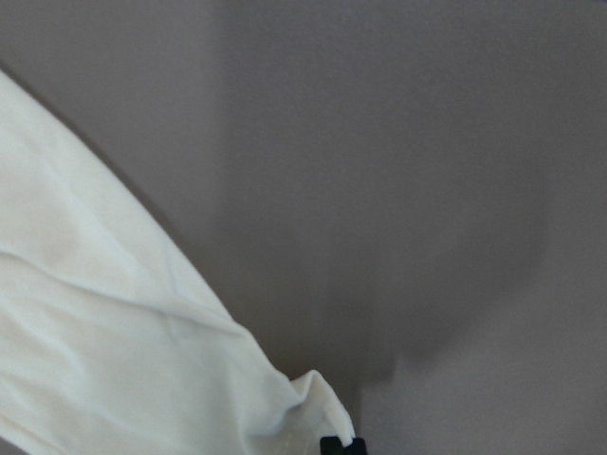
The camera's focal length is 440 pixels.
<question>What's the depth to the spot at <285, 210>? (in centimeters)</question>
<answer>About 14.9 centimeters from the camera.</answer>
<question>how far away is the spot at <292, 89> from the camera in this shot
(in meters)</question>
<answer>Close to 0.140 meters.</answer>
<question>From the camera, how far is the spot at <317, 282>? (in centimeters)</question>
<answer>15.5 centimeters or so.</answer>
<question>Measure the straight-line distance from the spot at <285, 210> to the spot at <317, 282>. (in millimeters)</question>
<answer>It's about 28 millimeters.</answer>
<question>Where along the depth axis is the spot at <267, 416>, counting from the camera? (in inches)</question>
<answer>I'd say 6.2 inches.</answer>
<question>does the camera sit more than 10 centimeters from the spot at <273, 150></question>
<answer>yes</answer>
